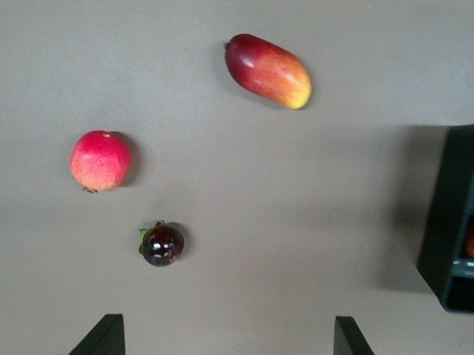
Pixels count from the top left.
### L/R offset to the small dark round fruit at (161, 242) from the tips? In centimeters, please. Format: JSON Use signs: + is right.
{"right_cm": -11.6}

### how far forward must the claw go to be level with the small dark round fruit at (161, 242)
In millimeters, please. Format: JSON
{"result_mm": 332}

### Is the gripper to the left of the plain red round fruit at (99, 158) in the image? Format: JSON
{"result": false}

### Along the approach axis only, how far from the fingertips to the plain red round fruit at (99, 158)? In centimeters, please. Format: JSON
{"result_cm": 29.9}

